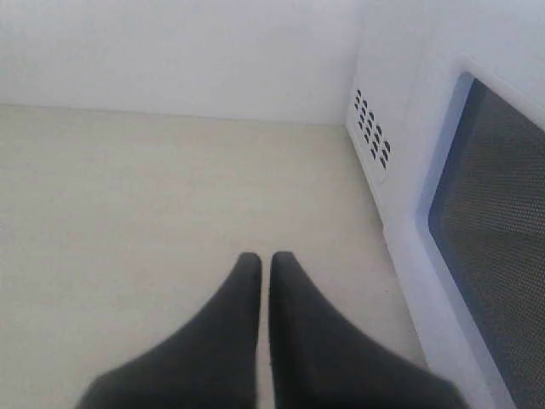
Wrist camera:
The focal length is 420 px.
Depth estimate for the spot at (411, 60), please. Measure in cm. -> About 37.5 centimetres
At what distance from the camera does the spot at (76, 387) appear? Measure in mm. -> About 279 millimetres
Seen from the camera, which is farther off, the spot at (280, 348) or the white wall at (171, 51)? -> The white wall at (171, 51)
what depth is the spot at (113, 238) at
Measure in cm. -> About 40.5 centimetres
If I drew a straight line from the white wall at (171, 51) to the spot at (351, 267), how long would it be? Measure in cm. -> About 39.6 centimetres
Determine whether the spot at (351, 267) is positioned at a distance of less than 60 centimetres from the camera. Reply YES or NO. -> YES
